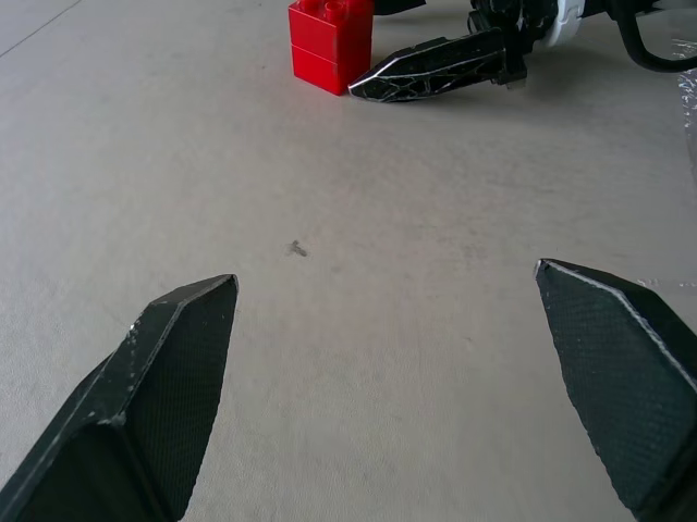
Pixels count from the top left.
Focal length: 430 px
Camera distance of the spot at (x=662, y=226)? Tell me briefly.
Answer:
The spot at (x=662, y=226) has a depth from the camera of 7.1 inches.
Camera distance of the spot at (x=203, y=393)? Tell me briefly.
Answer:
The spot at (x=203, y=393) has a depth from the camera of 3.2 inches.
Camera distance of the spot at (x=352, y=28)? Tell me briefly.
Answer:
The spot at (x=352, y=28) has a depth from the camera of 8.4 inches.
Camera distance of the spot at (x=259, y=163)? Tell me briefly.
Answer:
The spot at (x=259, y=163) has a depth from the camera of 8.1 inches.
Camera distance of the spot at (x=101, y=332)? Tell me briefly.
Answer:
The spot at (x=101, y=332) has a depth from the camera of 6.1 inches.
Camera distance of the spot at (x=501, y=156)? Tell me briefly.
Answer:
The spot at (x=501, y=156) has a depth from the camera of 8.2 inches.
